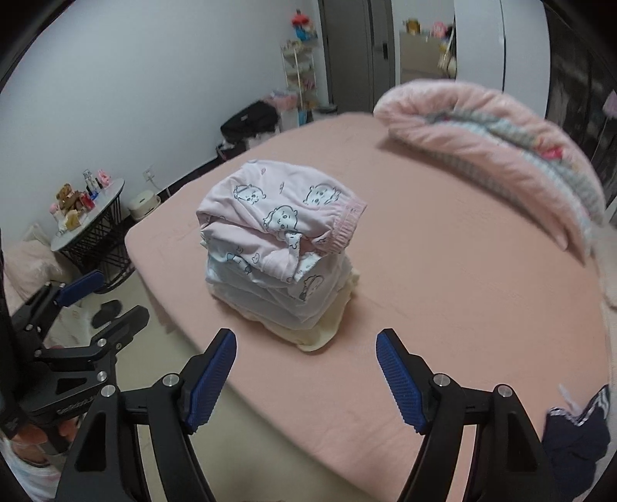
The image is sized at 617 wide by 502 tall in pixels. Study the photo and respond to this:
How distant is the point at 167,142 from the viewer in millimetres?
1530

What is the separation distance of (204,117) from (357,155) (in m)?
1.61

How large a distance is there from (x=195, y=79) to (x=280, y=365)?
7.096 feet

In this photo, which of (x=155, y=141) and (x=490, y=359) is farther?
(x=155, y=141)

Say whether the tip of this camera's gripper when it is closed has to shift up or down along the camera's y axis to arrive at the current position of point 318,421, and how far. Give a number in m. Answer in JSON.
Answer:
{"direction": "down", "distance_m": 0.179}

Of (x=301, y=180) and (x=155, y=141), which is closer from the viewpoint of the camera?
(x=301, y=180)

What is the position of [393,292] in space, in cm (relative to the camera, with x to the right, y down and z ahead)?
(15.6, 4.8, 41.6)

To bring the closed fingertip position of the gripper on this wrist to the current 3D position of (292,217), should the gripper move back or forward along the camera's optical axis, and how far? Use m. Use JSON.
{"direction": "forward", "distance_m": 0.120}

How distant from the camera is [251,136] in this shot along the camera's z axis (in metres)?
1.78

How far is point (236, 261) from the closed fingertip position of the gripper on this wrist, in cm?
18.0

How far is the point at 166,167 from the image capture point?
1.64 metres

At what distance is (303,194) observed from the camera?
269 millimetres

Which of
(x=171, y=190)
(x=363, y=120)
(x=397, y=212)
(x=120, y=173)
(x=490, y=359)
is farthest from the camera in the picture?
(x=171, y=190)

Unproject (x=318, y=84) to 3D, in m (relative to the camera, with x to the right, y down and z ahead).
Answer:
(0.116, -2.017, 2.083)

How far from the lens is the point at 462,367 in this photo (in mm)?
302

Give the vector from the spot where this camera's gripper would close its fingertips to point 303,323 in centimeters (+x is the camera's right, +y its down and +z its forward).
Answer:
(-0.8, 4.5, 20.7)

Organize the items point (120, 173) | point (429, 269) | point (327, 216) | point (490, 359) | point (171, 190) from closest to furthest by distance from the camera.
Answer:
point (327, 216), point (490, 359), point (429, 269), point (120, 173), point (171, 190)

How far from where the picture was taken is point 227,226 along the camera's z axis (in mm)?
277

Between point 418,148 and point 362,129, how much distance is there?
33.9 cm

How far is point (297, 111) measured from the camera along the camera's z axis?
1976 mm

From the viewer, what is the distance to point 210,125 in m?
1.72

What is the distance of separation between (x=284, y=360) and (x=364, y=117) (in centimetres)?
139.4

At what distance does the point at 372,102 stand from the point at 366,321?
93.18 inches

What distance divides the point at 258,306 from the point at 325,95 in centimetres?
273.9

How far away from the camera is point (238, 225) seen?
0.905ft

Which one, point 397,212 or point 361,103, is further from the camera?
point 361,103

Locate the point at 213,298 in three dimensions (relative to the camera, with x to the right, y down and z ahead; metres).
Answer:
(-0.185, 0.062, 0.440)
